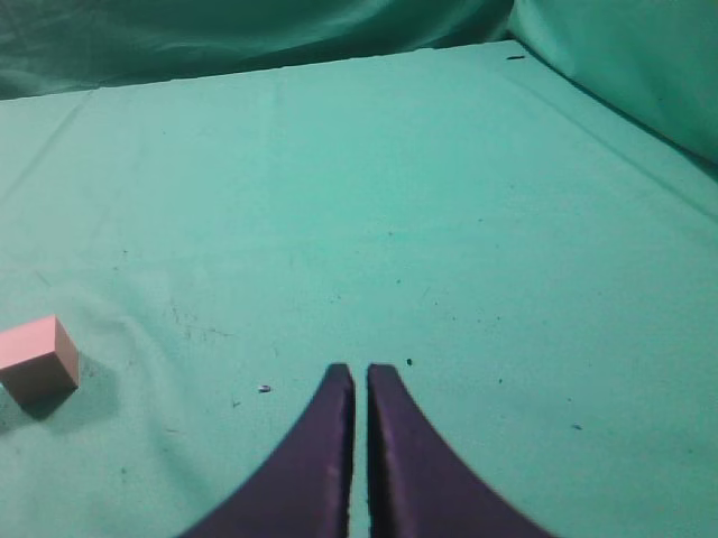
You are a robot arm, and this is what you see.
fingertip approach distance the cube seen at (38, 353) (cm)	13
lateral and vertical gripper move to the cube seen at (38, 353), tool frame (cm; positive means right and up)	(-15, -9)
